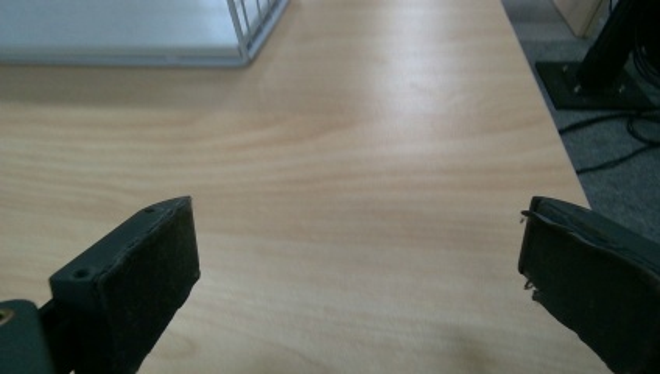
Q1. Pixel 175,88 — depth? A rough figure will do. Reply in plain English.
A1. The distance from the camera to pixel 175,88 is 0.23 metres.

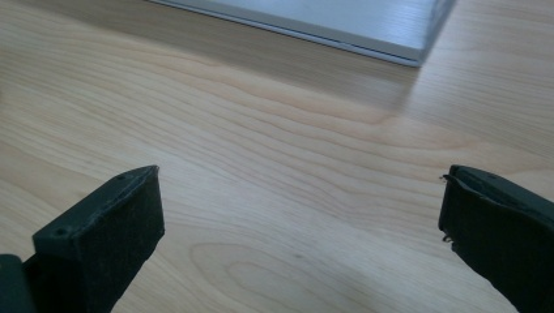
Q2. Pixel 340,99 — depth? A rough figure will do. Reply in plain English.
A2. The distance from the camera to pixel 340,99 is 0.20 metres.

